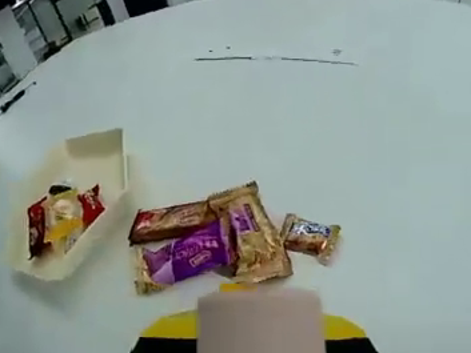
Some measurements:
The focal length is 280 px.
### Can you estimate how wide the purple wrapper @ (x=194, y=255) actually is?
2.9 centimeters

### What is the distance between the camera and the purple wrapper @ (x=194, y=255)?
19.6 centimeters

